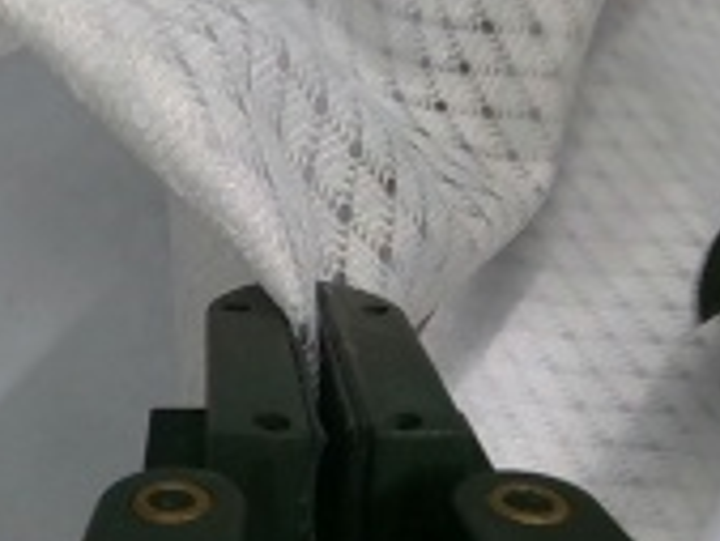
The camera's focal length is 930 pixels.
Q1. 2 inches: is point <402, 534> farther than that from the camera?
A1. yes

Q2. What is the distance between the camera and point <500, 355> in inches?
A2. 6.4

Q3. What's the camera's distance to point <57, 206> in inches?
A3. 5.7

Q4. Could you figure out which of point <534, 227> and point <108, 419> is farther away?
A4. point <534, 227>

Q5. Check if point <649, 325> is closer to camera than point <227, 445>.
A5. no

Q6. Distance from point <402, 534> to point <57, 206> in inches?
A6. 3.5

